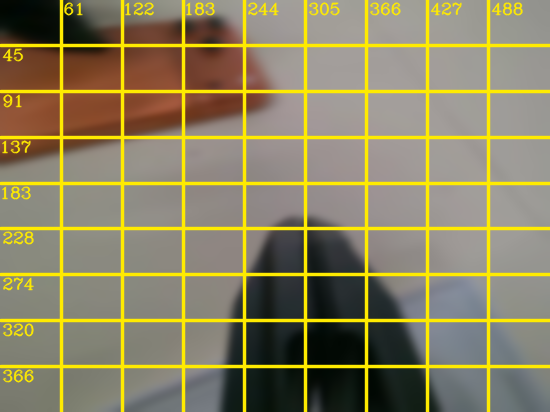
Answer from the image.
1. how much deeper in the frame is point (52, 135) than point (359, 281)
Approx. 4.0 inches
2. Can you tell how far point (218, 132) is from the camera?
Approx. 7.8 inches
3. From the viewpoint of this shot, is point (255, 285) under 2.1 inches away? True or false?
False
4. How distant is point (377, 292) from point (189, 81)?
Approx. 7.1 inches
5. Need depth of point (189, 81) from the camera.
Approx. 8.1 inches
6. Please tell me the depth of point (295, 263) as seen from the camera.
Approx. 2.8 inches
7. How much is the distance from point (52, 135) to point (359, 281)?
Approx. 6.8 inches
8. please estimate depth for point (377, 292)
Approx. 2.7 inches
